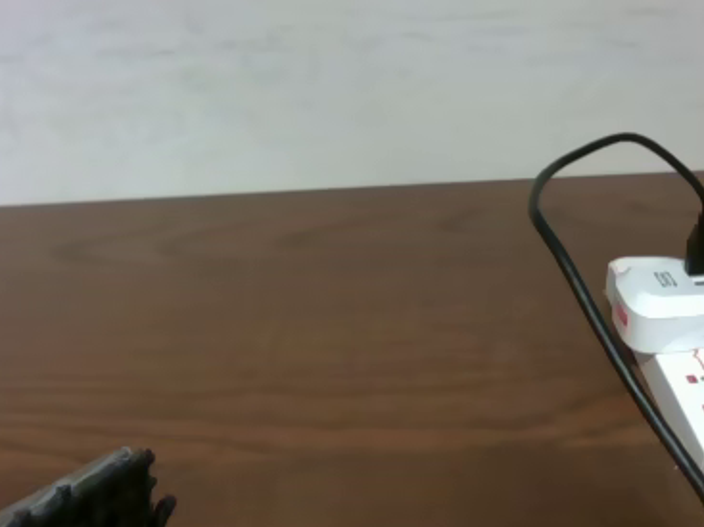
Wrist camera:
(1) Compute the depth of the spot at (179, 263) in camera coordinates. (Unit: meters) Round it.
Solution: Approximately 0.53 m.
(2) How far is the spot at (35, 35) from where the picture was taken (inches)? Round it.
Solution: The camera is 23 in from the spot at (35, 35).
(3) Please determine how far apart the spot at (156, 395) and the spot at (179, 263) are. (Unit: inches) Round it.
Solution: Just about 6 in.
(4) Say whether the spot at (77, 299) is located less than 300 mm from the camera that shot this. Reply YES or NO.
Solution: NO
